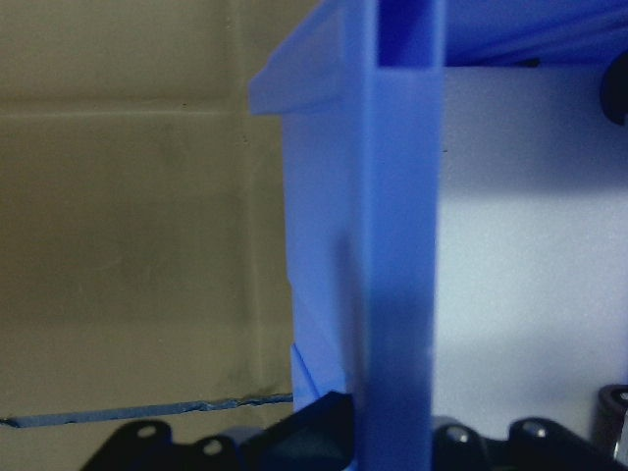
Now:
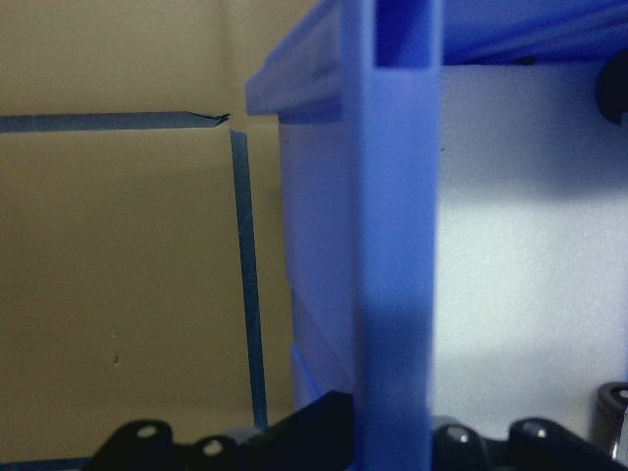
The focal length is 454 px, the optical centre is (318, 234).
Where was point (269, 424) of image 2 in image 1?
on the gripper
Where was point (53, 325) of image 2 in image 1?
out of view
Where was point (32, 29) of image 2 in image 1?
out of view
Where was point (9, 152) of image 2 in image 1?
out of view
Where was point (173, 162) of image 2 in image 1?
out of view
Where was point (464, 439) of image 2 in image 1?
on the gripper
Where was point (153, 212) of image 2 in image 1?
out of view
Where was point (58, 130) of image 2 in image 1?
out of view
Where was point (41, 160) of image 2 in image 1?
out of view
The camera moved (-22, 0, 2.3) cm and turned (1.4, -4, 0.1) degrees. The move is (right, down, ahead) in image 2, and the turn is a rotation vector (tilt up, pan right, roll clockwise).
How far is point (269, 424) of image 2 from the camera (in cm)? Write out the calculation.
Match in image 1: it moves with the camera, so can't triangulate
Depth ≈ 12.2 cm
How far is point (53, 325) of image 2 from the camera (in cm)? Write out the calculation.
Match in image 1: out of view, so can't triangulate
Depth ≈ 30.2 cm
